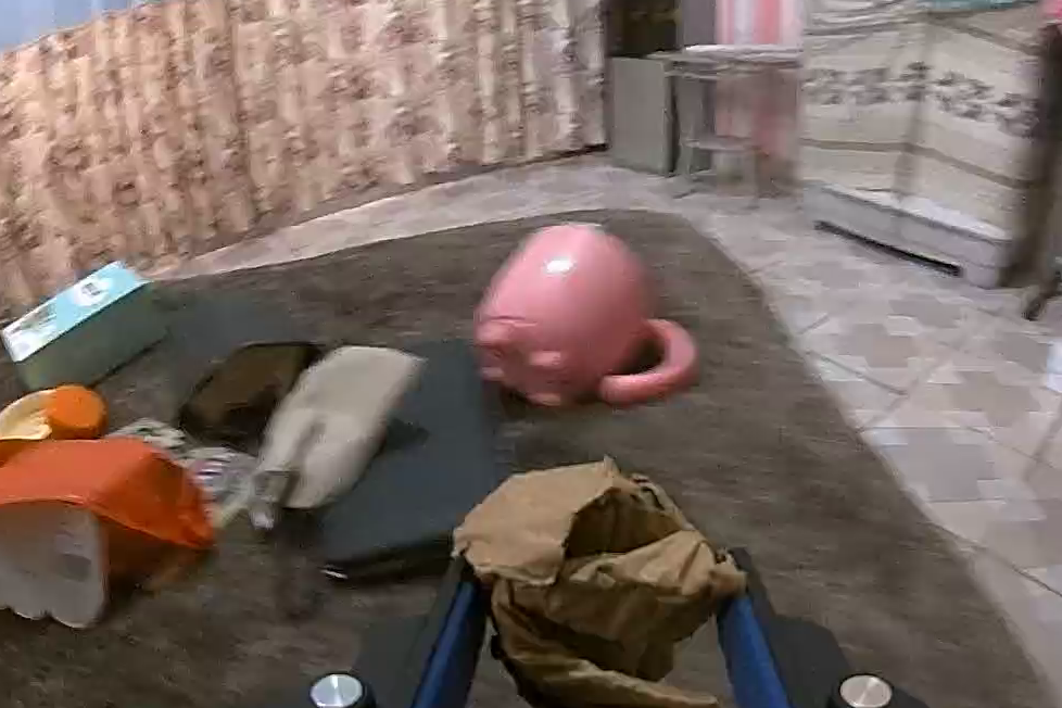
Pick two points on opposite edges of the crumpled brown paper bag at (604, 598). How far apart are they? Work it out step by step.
Actual span ≈ 3.9 cm
Endpoints: (480, 578), (712, 617)
Apparent span = √((712 - 480)² + (617 - 578)²) = 235 px
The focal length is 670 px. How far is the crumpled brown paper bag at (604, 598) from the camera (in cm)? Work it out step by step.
Depth = focal length · actual span / apparent span = 670 · 3.9 / 235 = 11.1 cm
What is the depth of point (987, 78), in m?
1.428
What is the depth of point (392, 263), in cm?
45.6
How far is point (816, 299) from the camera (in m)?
1.634
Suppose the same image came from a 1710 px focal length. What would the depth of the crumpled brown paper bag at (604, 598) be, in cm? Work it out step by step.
Depth = focal length · actual span / apparent span = 1710 · 3.9 / 235 = 28.4 cm
